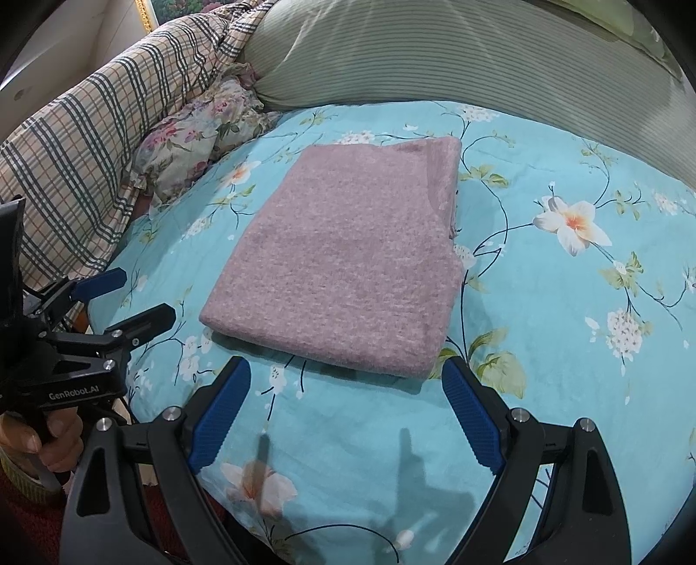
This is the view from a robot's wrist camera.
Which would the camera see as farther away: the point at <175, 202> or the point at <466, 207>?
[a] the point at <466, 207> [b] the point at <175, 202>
b

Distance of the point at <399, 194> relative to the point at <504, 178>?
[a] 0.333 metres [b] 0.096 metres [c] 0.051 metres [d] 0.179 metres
d

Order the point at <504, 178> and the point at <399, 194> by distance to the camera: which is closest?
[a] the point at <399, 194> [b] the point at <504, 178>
a

